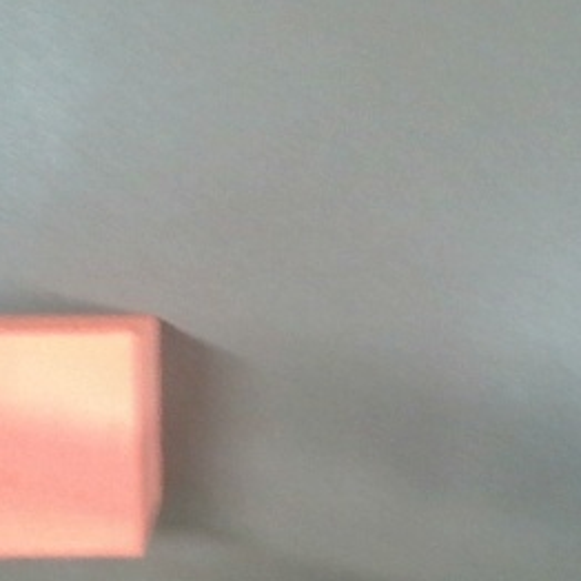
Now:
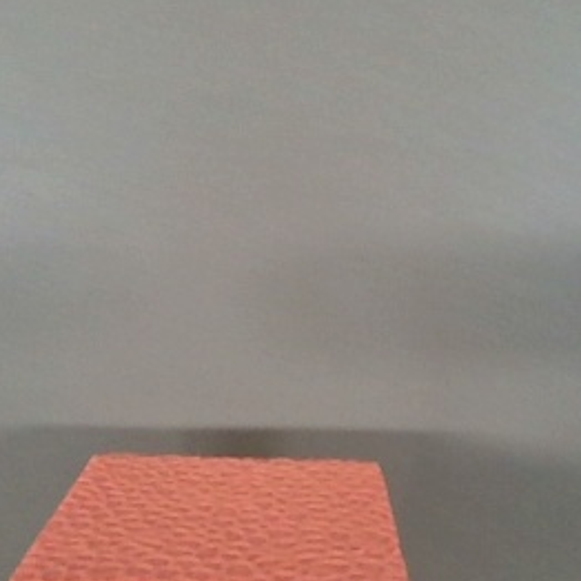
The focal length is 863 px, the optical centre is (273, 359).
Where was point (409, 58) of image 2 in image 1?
out of view
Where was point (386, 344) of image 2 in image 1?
out of view
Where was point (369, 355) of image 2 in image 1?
out of view
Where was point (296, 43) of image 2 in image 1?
out of view
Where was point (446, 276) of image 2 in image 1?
out of view
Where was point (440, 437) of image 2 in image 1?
out of view
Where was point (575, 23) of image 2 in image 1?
out of view
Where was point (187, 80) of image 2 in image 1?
out of view
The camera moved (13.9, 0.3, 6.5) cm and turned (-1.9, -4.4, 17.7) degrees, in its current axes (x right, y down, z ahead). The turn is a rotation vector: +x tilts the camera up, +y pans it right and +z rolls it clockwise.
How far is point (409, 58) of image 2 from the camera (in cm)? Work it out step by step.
In image 1: out of view, so can't triangulate
Estimated depth: about 21.0 cm
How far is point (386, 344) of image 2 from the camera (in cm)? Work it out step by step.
In image 1: out of view, so can't triangulate
Estimated depth: about 22.0 cm
